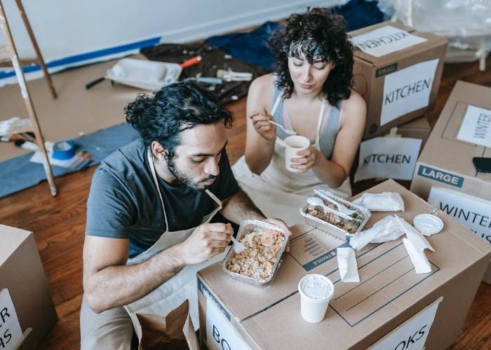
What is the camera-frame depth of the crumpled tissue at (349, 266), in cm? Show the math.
Edge pixels: (344, 247), (350, 282)
Physical size across the view ≈ 9.1 cm
Apparent size = √((350 − 344)² + (282 − 247)²) = 36 px
Focal length ≈ 470 px
Distance = focal length × physical size / apparent size = 470 × 9.1 / 36 = 118.8 cm
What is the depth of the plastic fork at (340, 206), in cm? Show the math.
Edge pixels: (320, 194), (355, 213)
Physical size across the view ≈ 11.1 cm
Apparent size = √((355 − 320)² + (213 − 194)²) = 40 px
Distance = focal length × physical size / apparent size = 470 × 11.1 / 40 = 130.4 cm
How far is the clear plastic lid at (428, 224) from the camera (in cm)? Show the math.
Edge pixels: (413, 224), (443, 224)
Physical size across the view ≈ 8.7 cm
Apparent size = 443 − 413 = 30 px
Distance = focal length × physical size / apparent size = 470 × 8.7 / 30 = 136.3 cm
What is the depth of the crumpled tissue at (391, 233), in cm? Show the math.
Edge pixels: (349, 239), (431, 270)
Physical size across the view ≈ 23.3 cm
Apparent size = √((431 − 349)² + (270 − 239)²) = 88 px
Distance = focal length × physical size / apparent size = 470 × 23.3 / 88 = 124.4 cm
